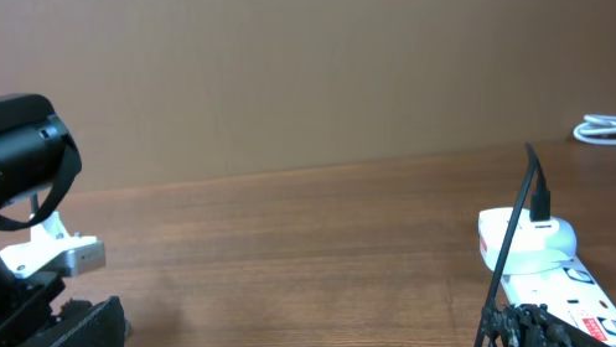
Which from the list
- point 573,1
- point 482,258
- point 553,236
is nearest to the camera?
point 553,236

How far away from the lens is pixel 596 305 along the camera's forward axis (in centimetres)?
27.7

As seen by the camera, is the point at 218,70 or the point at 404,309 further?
the point at 218,70

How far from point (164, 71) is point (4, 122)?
36.8 cm

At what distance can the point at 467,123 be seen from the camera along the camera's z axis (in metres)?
0.589

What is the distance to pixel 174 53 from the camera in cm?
58.8

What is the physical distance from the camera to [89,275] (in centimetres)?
46.8

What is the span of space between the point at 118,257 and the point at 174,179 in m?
0.209

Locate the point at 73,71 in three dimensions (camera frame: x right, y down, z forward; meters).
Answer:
(-0.355, -0.155, 0.616)

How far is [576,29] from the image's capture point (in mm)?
519

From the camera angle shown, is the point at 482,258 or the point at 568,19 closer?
the point at 482,258

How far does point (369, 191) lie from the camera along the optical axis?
1.757ft

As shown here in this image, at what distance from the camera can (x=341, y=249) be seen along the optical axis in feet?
1.403

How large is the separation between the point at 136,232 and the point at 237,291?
0.715 feet

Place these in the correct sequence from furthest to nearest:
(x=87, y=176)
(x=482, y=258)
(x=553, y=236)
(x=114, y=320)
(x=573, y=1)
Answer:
(x=87, y=176) > (x=573, y=1) > (x=482, y=258) > (x=553, y=236) > (x=114, y=320)

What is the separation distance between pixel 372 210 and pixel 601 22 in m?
0.391

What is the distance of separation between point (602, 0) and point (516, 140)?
0.206 meters

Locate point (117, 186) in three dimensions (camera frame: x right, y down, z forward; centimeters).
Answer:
(-32.8, 2.3, 69.8)

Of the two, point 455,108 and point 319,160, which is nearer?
point 455,108

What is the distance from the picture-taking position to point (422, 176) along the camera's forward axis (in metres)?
0.548

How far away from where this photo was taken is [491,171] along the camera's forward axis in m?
0.529

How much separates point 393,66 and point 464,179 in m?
0.185

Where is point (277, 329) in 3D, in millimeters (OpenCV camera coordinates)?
(-26, 132, 342)
